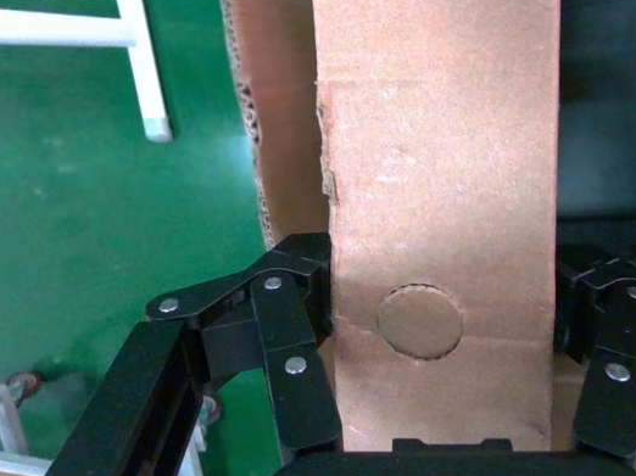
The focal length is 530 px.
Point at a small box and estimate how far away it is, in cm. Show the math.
Pixel: (434, 146)
Endpoints: (323, 177), (556, 177)
Size in the image = 556 - 323 = 233 px
Real size ≈ 5.5 cm
Distance = focal length · real size / size in the image = 530 · 5.5 / 233 = 12.5 cm
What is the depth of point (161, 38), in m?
1.315
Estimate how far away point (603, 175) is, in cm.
43.4
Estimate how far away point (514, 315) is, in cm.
12.8
